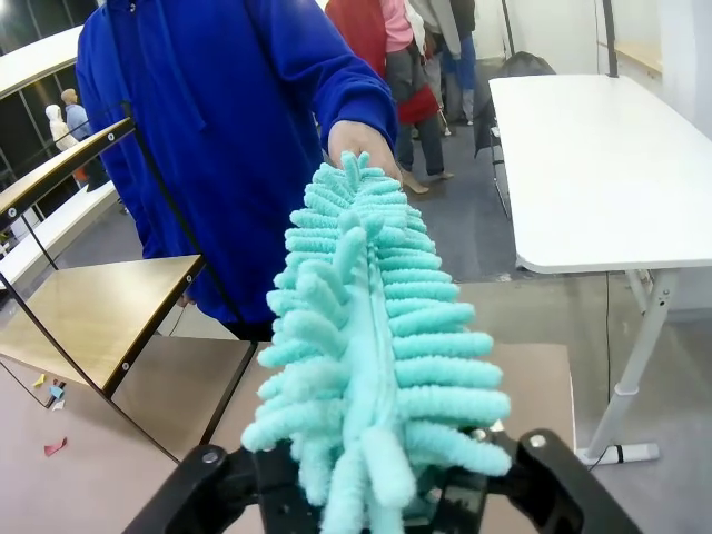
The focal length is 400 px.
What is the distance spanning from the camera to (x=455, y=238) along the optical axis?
6.414ft

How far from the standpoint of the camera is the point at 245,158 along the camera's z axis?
53.9 cm

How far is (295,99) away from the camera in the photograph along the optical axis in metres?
0.539

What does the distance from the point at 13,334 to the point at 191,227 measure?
13.87 inches

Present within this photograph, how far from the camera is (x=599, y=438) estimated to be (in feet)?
2.805

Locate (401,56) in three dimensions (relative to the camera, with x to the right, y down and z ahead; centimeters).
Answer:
(24.0, -121.1, 196.4)

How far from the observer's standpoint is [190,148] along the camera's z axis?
52.2cm

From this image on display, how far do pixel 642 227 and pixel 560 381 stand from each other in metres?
0.336

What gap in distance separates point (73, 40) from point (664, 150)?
7.566 metres

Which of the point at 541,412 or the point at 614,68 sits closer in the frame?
the point at 541,412

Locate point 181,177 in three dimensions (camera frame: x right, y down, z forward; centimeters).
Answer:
(-26.4, -14.8, 54.9)

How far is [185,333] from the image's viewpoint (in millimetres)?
2135

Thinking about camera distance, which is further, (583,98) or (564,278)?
(564,278)

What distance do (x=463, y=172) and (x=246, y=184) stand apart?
2170 mm

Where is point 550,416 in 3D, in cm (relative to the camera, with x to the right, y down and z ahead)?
(19.1, 14.0, 34.9)

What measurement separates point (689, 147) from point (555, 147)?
14.11 inches

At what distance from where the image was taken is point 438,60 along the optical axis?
9.202 ft

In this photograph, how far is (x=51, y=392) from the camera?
1.871ft

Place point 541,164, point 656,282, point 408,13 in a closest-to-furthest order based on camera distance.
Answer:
point 656,282, point 541,164, point 408,13

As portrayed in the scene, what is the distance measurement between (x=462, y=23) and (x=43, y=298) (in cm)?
333.4

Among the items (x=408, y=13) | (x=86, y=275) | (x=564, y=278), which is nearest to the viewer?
(x=86, y=275)

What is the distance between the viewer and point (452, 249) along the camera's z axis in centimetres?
189.2

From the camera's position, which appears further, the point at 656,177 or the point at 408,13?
the point at 408,13
